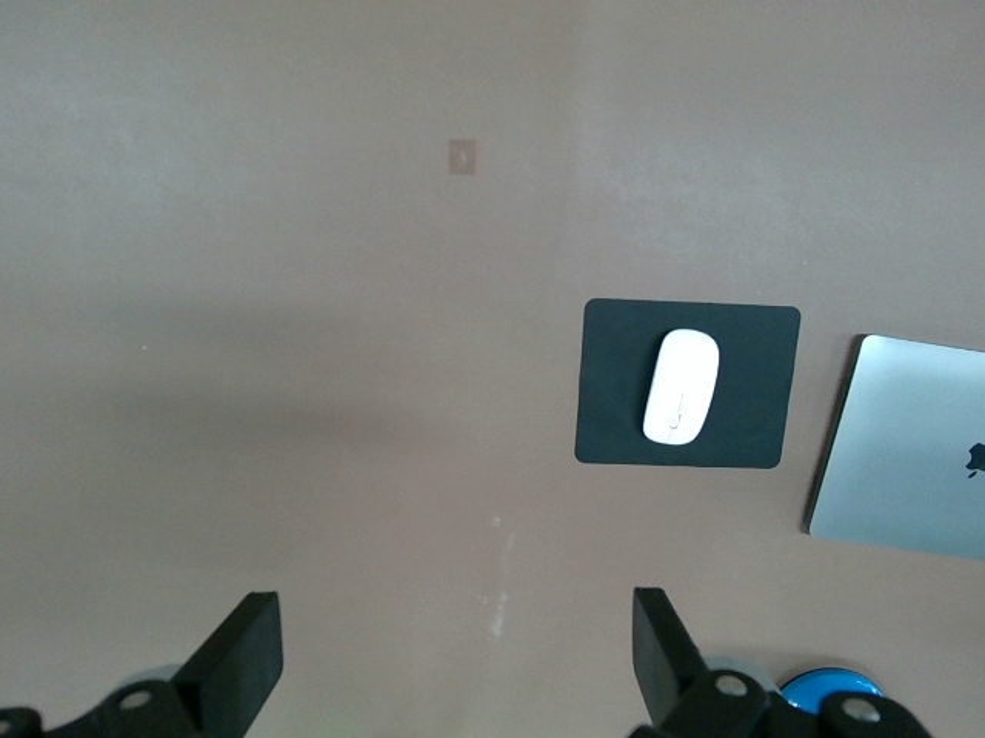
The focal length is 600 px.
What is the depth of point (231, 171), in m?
0.528
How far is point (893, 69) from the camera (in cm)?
52.2
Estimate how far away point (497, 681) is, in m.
0.647
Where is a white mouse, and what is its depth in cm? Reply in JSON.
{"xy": [685, 372], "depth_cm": 55.5}
